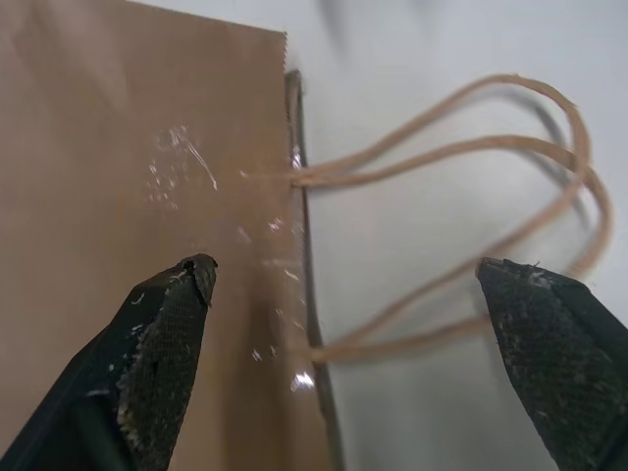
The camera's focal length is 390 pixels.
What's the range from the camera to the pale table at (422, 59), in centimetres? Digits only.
14.9
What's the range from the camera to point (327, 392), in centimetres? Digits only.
11.6
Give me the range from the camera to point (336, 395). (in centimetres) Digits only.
11.5
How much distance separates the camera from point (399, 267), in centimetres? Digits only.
12.4
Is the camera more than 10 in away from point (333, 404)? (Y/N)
N
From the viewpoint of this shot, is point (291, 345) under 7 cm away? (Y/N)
N
